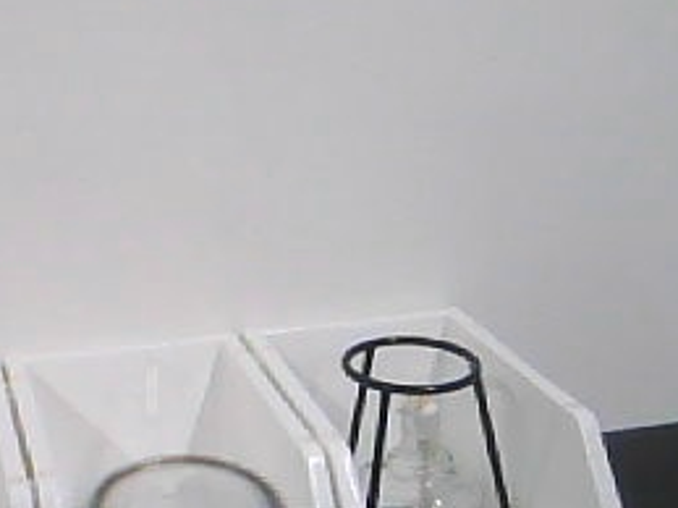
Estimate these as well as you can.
How far into the scene is pixel (69, 480), counting from the camera? Roughly is fine.
around 811mm
Distance of pixel (85, 192) from the lens? Roughly is fine.
around 793mm
please estimate depth for pixel (653, 171)
Roughly is fine.
around 929mm
Measure the straight-line distance from pixel (548, 404) to pixel (85, 192). Roughly is fine.
around 305mm
